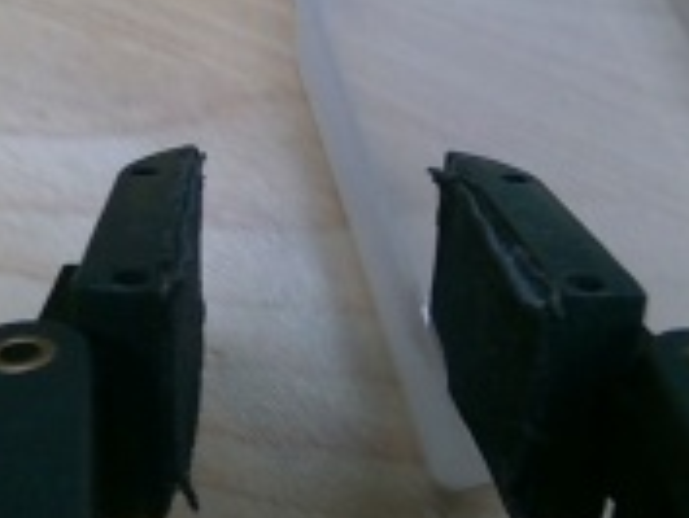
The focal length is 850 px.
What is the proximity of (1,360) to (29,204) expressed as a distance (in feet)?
0.188

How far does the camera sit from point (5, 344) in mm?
71

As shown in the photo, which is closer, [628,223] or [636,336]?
[636,336]

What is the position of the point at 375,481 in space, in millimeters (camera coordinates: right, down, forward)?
(4, 29, 114)

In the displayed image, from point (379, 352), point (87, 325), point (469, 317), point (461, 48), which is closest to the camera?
point (87, 325)

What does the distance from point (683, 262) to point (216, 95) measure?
76 mm

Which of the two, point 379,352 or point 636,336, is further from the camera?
point 379,352

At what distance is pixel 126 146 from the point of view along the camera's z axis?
12.8cm

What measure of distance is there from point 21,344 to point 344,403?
5.5 centimetres

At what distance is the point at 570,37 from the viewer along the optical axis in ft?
0.483

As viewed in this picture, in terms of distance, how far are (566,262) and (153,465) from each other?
0.140 ft

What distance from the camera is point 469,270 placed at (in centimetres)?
9.3

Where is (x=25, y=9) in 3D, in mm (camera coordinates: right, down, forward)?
(-54, -42, 135)

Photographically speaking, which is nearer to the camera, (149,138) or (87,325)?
(87,325)

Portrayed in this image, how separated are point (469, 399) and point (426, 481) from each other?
0.080 ft

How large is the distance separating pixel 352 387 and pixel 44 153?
0.191 feet

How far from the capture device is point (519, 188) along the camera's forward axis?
93 millimetres

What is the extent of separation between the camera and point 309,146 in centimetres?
13.2

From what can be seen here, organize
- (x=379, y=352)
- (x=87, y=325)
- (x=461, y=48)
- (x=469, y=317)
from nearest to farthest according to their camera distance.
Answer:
1. (x=87, y=325)
2. (x=469, y=317)
3. (x=379, y=352)
4. (x=461, y=48)

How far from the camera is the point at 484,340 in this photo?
0.293 ft

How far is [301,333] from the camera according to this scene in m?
0.121

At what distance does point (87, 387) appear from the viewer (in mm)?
67

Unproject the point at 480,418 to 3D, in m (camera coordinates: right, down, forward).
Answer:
(0.014, 0.017, 0.092)
